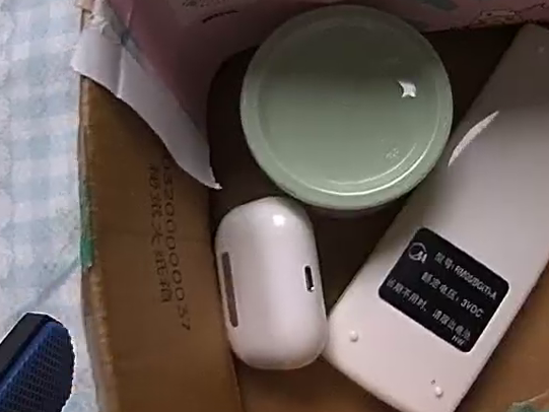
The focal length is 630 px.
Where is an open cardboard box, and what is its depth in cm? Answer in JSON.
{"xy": [172, 398], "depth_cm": 16.6}
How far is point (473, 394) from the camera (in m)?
0.225
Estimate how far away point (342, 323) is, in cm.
21.7
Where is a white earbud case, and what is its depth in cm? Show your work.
Pixel: (268, 286)
Opposite edges: (260, 198), (281, 370)
Size in pixels = √((281 − 260)² + (370 − 198)²) = 173 px
Physical size ≈ 6.0 cm
Depth = focal length × physical size ÷ size in pixels = 630 × 6.0 ÷ 173 = 21.8 cm
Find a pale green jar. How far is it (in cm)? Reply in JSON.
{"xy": [346, 119], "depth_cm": 20.8}
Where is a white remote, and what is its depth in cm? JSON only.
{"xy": [491, 215], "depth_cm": 22.4}
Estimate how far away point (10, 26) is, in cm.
26.3
